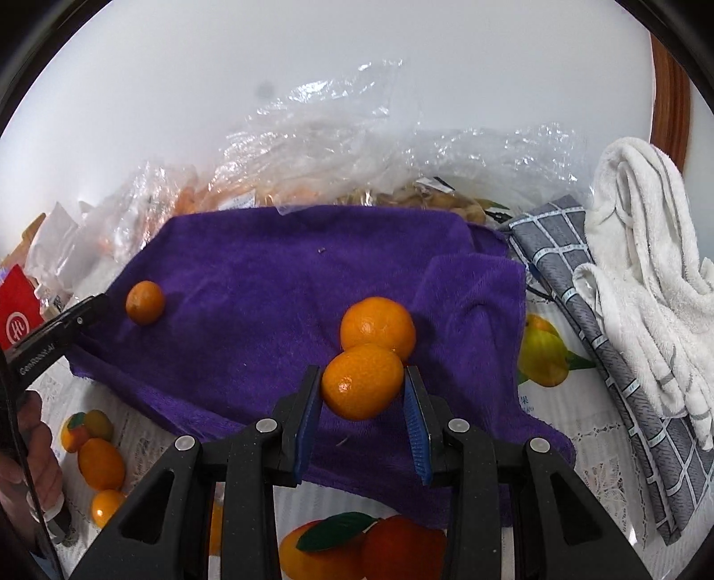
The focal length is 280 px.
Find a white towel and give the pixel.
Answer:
[647,268]

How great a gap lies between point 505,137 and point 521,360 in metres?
0.182

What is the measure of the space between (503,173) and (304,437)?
0.829 ft

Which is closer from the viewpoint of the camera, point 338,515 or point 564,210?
point 338,515

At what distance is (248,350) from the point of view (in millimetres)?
177

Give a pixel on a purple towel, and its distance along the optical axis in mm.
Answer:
(268, 277), 229 mm

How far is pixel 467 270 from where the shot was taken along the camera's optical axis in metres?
0.162

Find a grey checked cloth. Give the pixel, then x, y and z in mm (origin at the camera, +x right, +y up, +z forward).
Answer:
(594, 335), at (162, -22, 140)

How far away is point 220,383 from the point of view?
159 mm

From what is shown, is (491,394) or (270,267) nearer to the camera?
(491,394)

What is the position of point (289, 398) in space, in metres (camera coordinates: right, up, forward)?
(-0.026, -0.034, 0.093)

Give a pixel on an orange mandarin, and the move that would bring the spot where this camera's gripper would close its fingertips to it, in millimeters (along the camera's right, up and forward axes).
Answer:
[144, 301], offset (-190, 38, 53)

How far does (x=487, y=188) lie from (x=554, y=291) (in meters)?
0.133

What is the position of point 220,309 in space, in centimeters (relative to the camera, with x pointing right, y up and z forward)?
(-11.6, -0.5, 20.5)

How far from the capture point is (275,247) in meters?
0.259

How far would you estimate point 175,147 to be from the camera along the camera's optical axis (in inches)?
12.16

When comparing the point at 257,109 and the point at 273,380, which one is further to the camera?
the point at 257,109

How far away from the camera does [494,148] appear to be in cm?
19.0

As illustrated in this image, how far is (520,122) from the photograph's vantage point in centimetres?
25.1

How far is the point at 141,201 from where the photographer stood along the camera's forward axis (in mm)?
272

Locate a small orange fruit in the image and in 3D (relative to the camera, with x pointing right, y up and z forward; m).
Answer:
(363,382), at (0.000, -0.030, 0.102)

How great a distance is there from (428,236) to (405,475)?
0.190 metres
